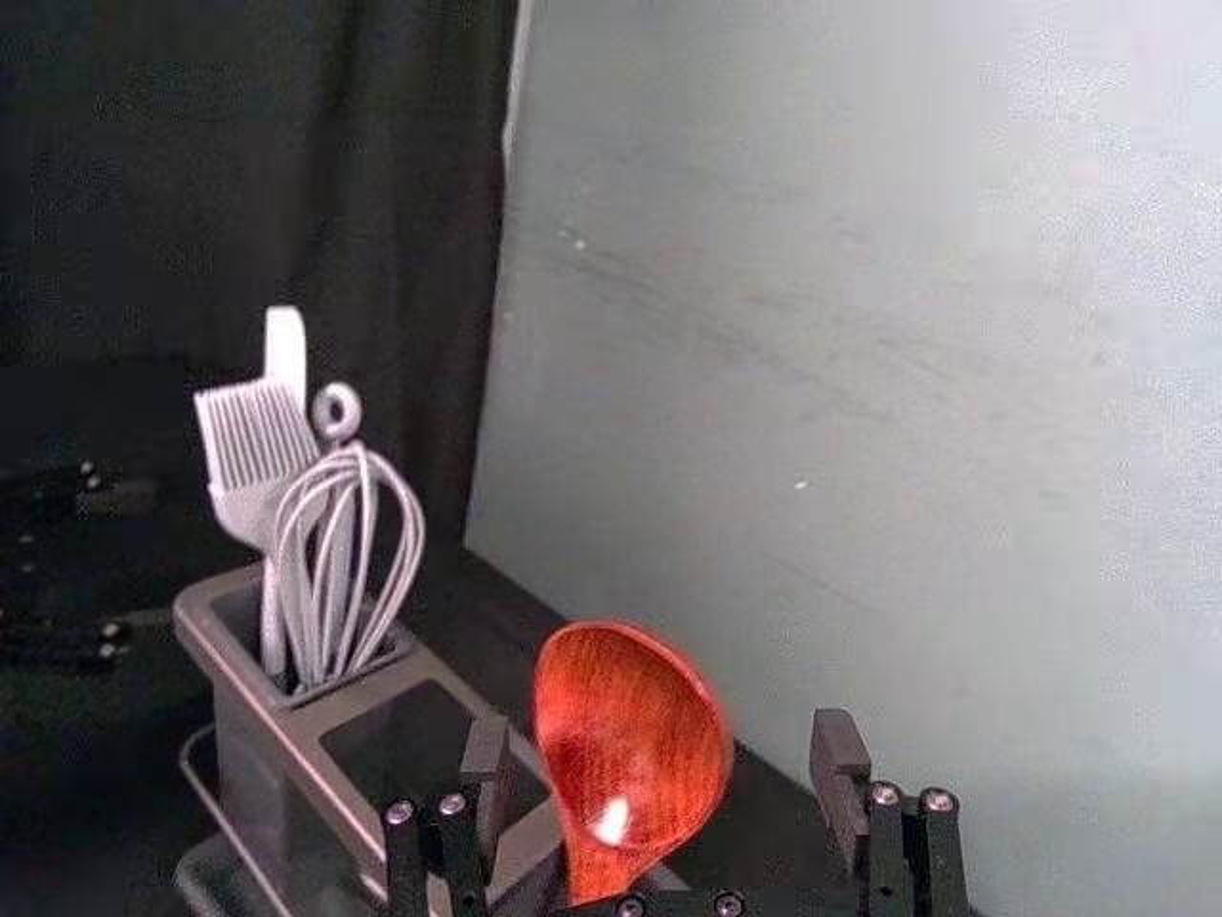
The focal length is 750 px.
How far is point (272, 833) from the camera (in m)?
0.282
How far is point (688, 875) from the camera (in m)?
0.406
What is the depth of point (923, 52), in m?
0.585
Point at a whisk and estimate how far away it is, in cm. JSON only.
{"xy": [354, 469], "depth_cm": 23.4}
